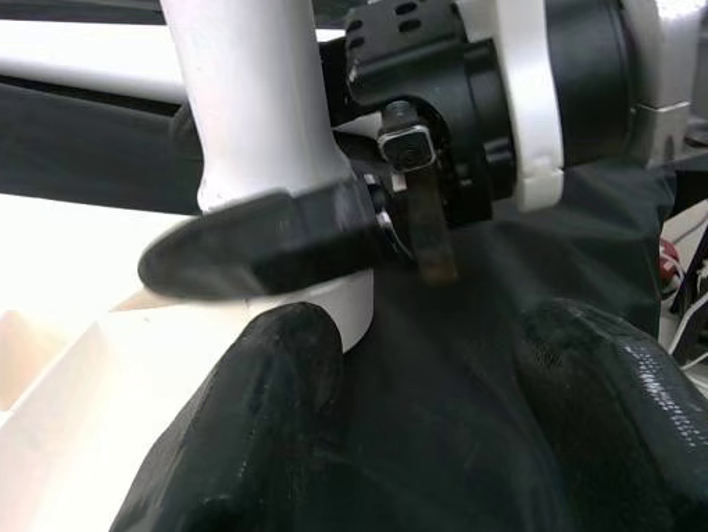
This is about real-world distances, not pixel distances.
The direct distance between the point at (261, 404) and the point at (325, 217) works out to 3 in.
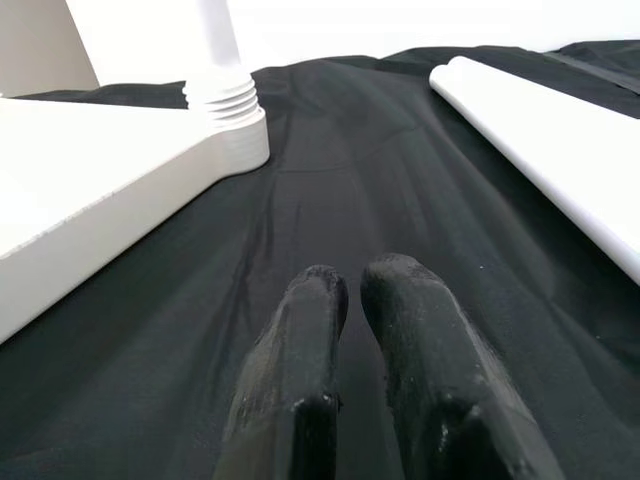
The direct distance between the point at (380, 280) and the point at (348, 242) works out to 4 in.
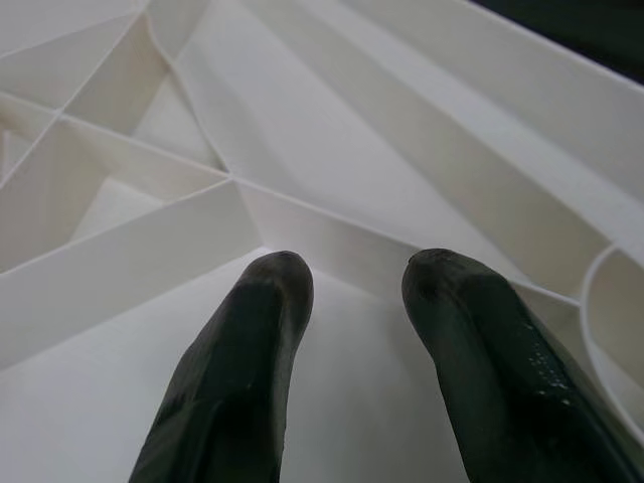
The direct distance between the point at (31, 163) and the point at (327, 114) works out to 4 in.
